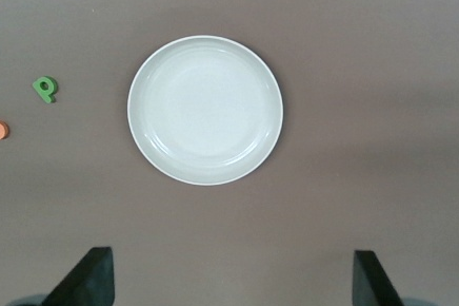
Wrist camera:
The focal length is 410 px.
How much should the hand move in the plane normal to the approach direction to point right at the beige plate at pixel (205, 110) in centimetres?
6.3 to the left, 1.6 up
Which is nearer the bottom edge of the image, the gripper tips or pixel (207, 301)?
pixel (207, 301)
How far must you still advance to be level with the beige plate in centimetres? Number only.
38.4
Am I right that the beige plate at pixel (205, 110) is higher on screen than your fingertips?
yes
